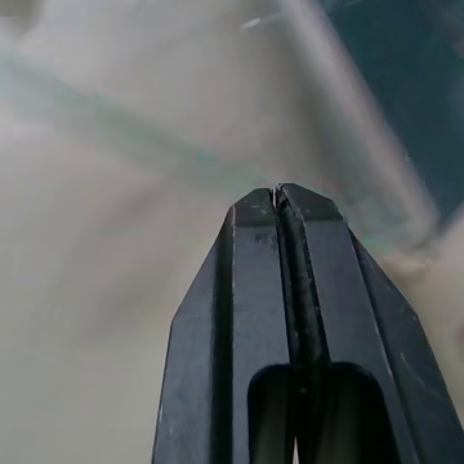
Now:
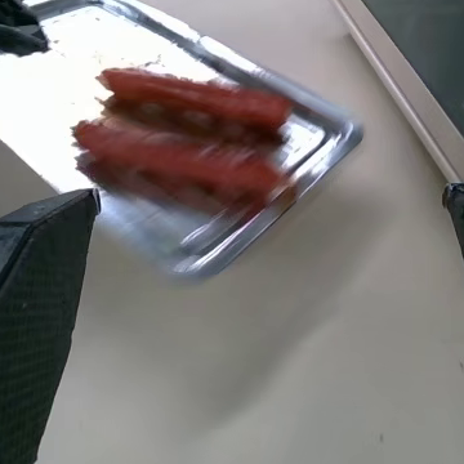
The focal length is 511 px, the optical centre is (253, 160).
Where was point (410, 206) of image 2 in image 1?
hidden
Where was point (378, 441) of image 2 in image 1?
out of view
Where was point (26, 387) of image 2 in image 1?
on the gripper
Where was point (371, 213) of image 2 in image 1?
hidden
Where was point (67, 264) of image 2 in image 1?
on the gripper
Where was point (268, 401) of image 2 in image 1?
out of view
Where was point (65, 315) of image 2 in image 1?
on the gripper
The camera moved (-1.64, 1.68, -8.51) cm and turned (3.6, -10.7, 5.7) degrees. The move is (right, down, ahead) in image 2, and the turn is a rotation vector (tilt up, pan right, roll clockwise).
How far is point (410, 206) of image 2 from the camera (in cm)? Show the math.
In image 1: hidden, so can't triangulate
Estimated depth ≈ 27.2 cm
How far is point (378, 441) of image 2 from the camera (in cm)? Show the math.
In image 1: out of view, so can't triangulate
Estimated depth ≈ 17.7 cm
